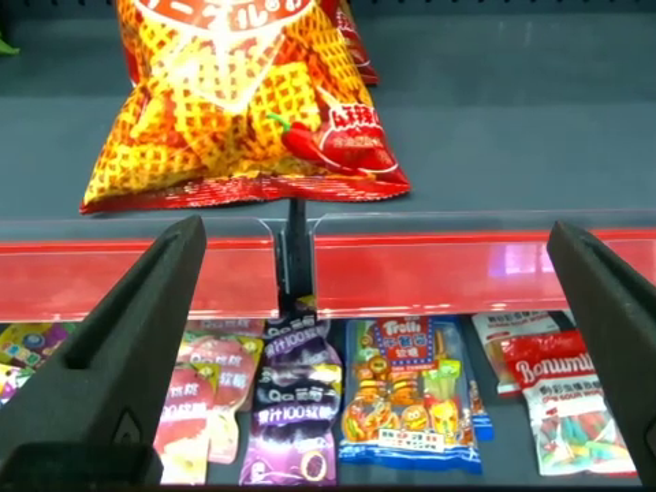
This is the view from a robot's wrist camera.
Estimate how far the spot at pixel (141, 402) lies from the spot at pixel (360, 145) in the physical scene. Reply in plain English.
~5.9 inches
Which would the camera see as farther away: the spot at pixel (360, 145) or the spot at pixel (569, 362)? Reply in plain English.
Farther: the spot at pixel (569, 362)
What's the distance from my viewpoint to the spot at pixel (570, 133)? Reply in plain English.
About 10.3 inches from the camera.
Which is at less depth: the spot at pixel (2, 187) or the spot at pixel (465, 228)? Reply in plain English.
The spot at pixel (465, 228) is the nearer one.
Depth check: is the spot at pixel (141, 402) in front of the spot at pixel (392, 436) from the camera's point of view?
yep
